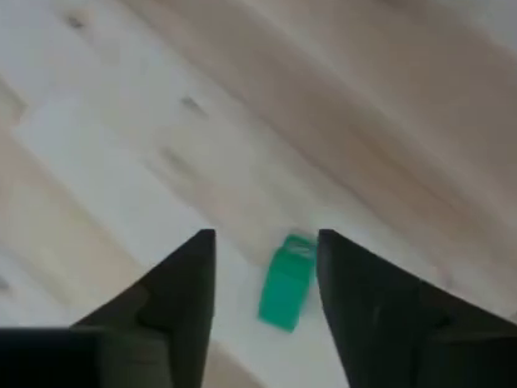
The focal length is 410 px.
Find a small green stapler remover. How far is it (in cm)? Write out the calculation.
Location: (287, 282)
Edges: (273, 325), (303, 234)
Span in pixels = √((303 − 273)² + (325 − 234)²) = 96 px
Actual span ≈ 4.1 cm
Depth = focal length × actual span / span in pixels = 410 × 4.1 / 96 = 17.5 cm
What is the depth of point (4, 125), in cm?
22.5
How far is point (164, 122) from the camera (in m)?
0.194
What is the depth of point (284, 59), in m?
0.173
